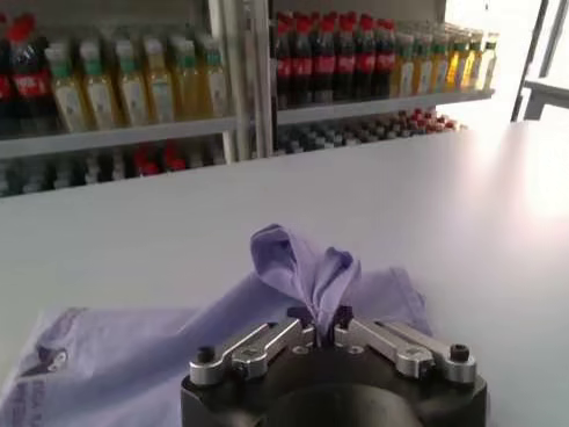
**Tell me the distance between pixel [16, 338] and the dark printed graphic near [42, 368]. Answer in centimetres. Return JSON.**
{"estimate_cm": 4.6}

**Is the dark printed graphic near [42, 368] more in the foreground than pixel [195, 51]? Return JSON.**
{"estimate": true}

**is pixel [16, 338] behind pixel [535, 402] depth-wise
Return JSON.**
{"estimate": true}

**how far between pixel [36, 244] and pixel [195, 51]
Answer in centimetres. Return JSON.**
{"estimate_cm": 78.0}

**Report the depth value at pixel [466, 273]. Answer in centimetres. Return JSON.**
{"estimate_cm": 35.6}

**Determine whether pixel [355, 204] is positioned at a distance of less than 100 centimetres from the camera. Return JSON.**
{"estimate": true}

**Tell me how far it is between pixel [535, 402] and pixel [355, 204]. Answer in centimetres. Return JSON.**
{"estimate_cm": 27.9}

